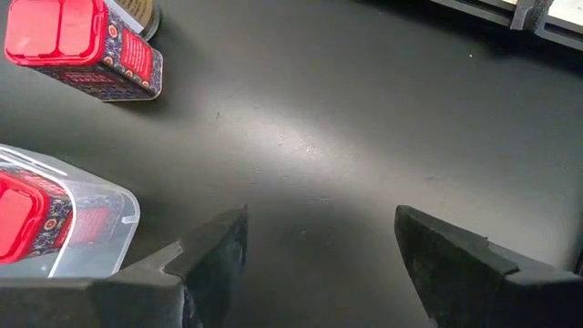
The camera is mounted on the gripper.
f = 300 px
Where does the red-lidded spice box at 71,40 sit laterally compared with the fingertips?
left by 0.155 metres
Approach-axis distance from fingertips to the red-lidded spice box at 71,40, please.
0.112 metres
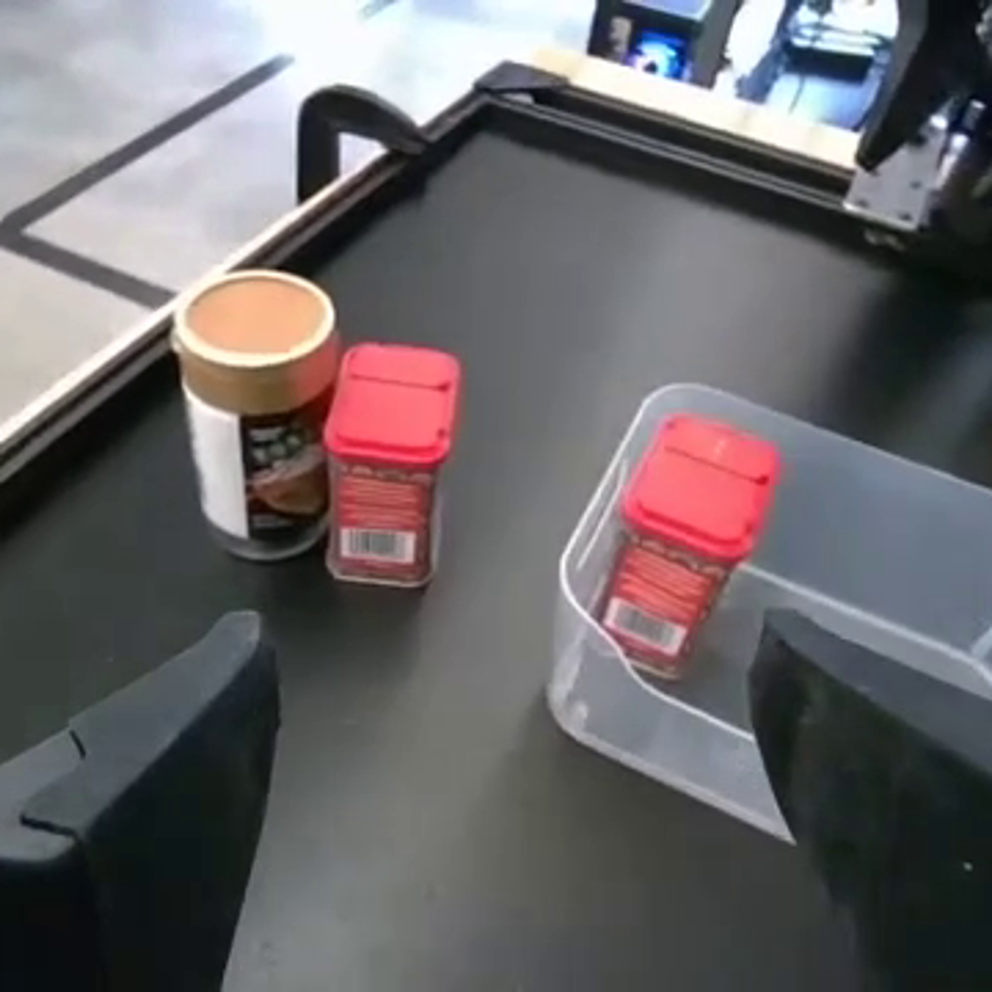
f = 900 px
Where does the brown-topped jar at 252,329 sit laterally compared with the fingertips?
left by 0.084 metres
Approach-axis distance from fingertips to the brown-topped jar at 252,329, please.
0.272 metres
